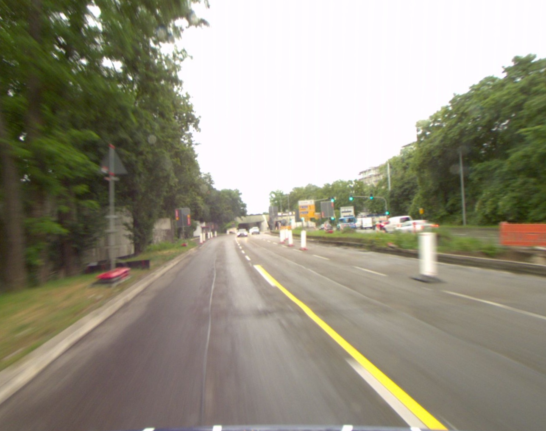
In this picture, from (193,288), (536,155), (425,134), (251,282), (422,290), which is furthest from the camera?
(425,134)

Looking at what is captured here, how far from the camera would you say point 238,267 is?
1651 cm

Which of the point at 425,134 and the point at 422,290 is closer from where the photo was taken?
the point at 422,290

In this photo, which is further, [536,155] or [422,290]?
[536,155]

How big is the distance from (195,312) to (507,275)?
10.2 m

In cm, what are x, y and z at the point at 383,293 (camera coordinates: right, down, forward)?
(256, 192, 982)

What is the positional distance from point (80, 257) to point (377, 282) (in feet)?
39.2

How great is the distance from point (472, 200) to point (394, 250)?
123 feet

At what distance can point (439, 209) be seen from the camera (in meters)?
57.9

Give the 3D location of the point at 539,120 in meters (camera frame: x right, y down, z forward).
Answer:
(22.10, -7.98, 37.18)

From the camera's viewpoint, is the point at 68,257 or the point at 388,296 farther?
the point at 68,257

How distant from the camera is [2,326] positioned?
5833 millimetres

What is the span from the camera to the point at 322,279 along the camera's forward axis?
12379mm

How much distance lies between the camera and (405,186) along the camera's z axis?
7186cm

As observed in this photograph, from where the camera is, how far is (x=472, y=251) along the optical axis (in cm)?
1809

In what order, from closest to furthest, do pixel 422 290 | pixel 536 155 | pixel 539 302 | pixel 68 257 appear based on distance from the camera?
pixel 539 302 < pixel 422 290 < pixel 68 257 < pixel 536 155

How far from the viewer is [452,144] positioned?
49.4 meters

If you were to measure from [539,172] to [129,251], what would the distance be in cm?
4266

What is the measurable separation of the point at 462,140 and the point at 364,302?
4576 centimetres

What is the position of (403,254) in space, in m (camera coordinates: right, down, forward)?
(6.22, 1.97, 20.29)

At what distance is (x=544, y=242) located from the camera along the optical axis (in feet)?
57.0

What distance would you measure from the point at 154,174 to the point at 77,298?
1690 centimetres

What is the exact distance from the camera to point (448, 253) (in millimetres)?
18628
